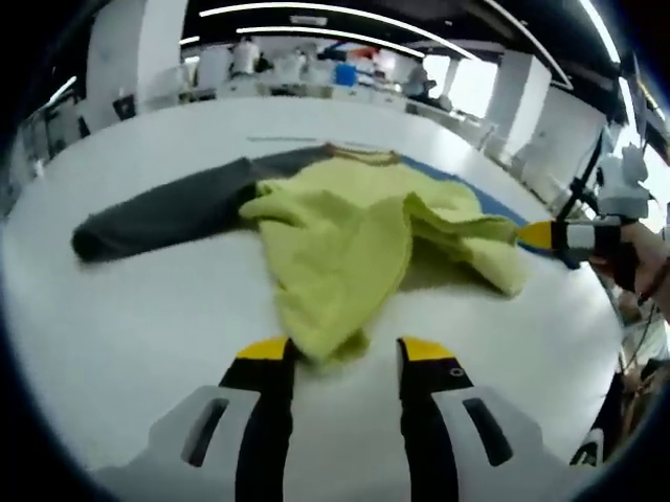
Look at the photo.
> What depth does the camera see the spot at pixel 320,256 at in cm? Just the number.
15.7
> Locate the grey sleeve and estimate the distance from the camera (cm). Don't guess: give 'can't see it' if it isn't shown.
157,214, 16.6cm
